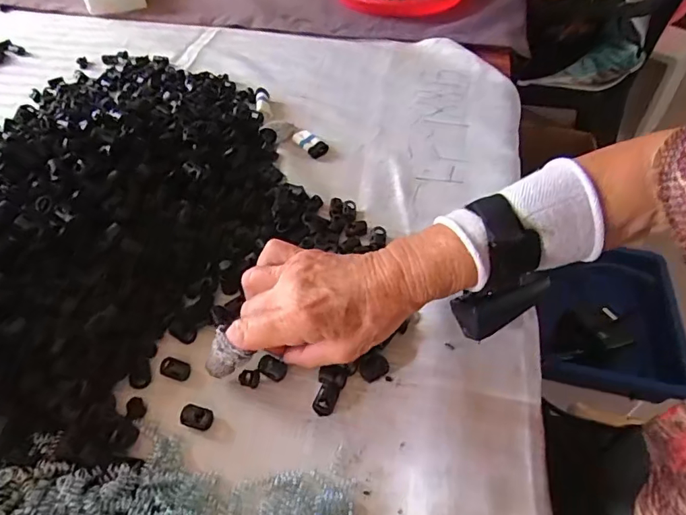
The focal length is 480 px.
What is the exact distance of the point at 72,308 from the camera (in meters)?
0.331

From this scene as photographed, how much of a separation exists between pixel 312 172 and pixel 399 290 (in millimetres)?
218

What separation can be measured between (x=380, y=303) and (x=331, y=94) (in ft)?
1.149

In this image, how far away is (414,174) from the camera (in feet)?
1.567

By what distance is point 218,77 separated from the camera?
595mm

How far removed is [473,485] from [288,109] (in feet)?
1.405

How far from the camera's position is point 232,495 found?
0.298m

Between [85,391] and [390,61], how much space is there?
19.45 inches

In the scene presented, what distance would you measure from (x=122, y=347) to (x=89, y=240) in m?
0.083

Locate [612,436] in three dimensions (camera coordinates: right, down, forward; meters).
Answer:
(0.241, 0.159, 0.438)

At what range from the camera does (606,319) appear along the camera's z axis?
2.063ft

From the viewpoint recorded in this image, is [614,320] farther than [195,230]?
Yes

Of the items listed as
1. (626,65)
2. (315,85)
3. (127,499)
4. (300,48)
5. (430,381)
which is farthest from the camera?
(626,65)

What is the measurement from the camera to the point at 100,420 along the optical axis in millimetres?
308

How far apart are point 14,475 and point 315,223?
10.48 inches

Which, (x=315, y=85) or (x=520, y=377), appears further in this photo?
(x=315, y=85)

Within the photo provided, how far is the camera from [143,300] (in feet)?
1.170

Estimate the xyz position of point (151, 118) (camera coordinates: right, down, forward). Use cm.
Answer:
(-17.6, -12.8, 43.2)

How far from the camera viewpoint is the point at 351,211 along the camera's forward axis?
445 millimetres

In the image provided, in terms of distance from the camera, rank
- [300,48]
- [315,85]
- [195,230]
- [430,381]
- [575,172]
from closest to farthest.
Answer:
[575,172]
[430,381]
[195,230]
[315,85]
[300,48]

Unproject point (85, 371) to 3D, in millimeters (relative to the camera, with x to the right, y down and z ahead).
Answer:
(-171, 75, 320)

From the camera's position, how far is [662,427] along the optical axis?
0.971ft

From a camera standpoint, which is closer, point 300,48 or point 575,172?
point 575,172
